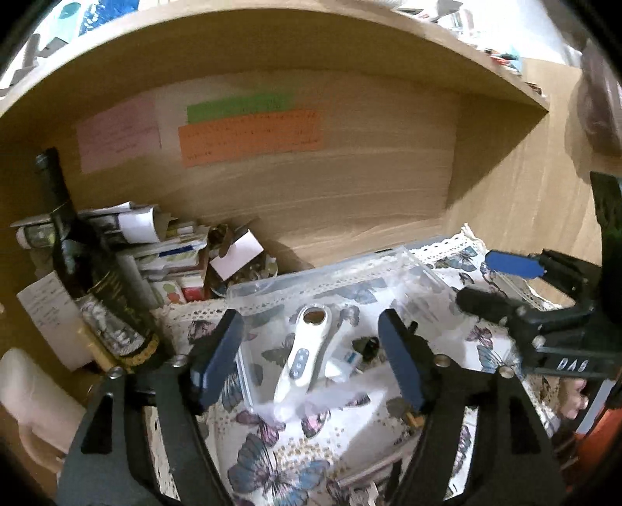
Operator: What's the distance from my viewpoint to the spot at pixel column 388, row 366? (in cm) Digits only.
Robot: 18.6
Operator: If I'm looking through this camera, how far away is the spot at pixel column 282, row 194? (in cm) Digits only.
Robot: 36.8
Operator: Camera-to-spot at pixel column 378, row 121 range? (in cm) Digits only.
Robot: 34.8
Operator: Tell me the distance from the viewpoint to the spot at pixel column 366, row 67. (in cm) Digits only.
Robot: 24.9
Operator: Tell me the distance from the viewpoint to the spot at pixel column 247, row 212. (in cm) Digits only.
Robot: 36.4
Operator: i need the depth for the spot at pixel column 299, row 187
(in cm) Digits only.
Robot: 37.2
